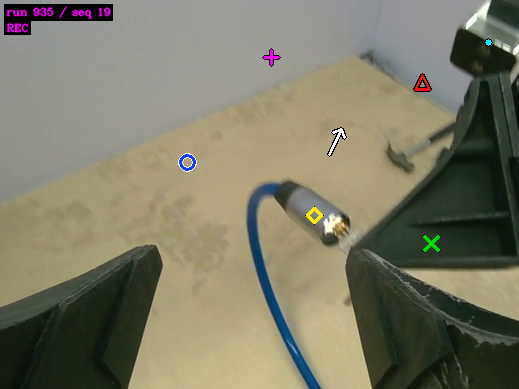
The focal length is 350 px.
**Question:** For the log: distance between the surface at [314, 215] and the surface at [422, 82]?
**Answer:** 67.5 cm.

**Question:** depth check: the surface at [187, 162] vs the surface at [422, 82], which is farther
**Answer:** The surface at [422, 82].

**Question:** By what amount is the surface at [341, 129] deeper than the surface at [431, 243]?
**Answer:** 47.6 cm.

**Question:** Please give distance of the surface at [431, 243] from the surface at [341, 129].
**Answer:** 50.3 cm.

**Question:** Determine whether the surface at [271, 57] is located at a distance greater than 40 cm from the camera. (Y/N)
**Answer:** Y.

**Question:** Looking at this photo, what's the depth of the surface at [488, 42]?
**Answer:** 20.3 cm.

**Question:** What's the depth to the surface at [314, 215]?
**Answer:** 21.9 cm.

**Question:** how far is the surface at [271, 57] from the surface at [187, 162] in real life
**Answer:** 28.4 cm.

